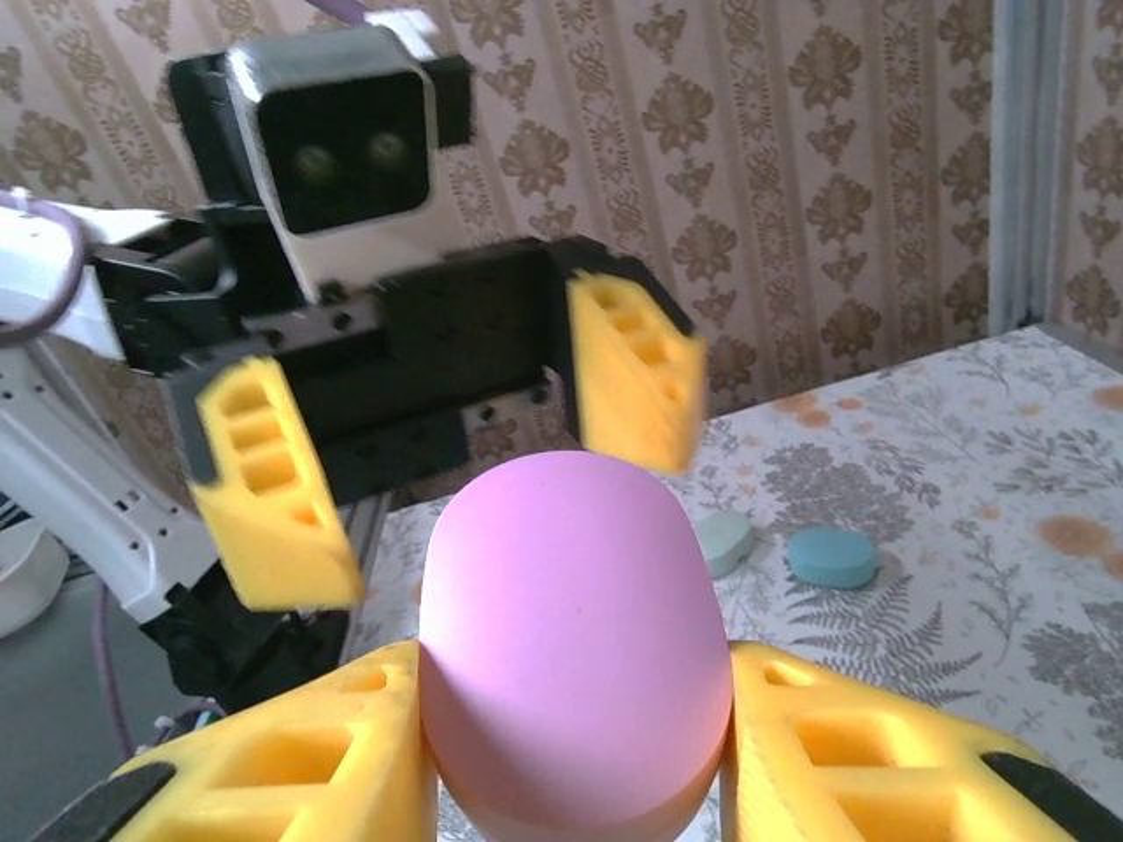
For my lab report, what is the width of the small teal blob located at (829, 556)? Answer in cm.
Approx. 5.7 cm
